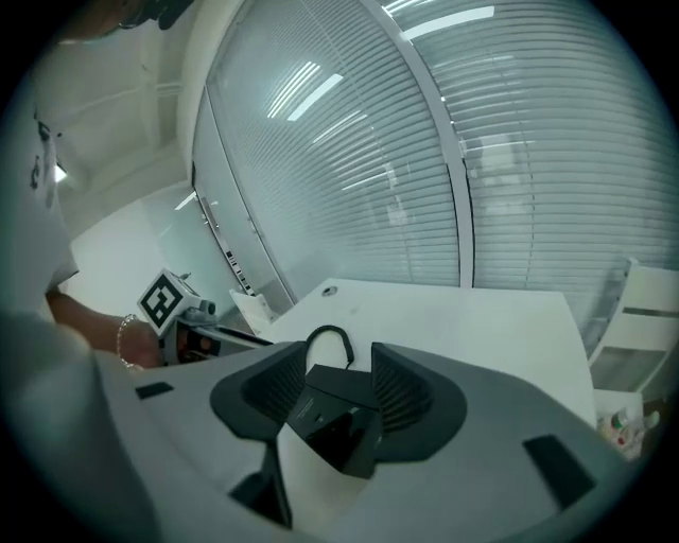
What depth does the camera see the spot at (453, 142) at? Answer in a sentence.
The distance from the camera to the spot at (453, 142) is 24.3 cm.
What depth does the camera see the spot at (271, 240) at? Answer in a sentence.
The distance from the camera to the spot at (271, 240) is 95.2 cm.
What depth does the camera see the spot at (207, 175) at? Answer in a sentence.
The distance from the camera to the spot at (207, 175) is 119.9 cm.
